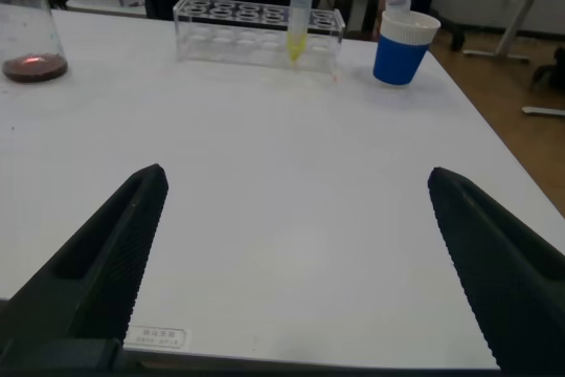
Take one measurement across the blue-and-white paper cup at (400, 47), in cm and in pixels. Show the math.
Real size ≈ 6.3 cm
Edge pixels: (378, 44), (425, 51)
Apparent size = √((425 − 378)² + (51 − 44)²) = 48 px
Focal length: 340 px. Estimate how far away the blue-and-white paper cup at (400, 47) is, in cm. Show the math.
Distance from the camera = focal length × real size ÷ apparent size = 340 × 6.3 ÷ 48 = 44.6 cm
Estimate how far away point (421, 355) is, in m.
0.218
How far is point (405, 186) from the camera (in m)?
0.341
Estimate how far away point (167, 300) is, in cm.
23.1
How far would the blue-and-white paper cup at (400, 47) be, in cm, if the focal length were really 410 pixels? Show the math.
Distance from the camera = focal length × real size ÷ apparent size = 410 × 6.3 ÷ 48 = 53.8 cm
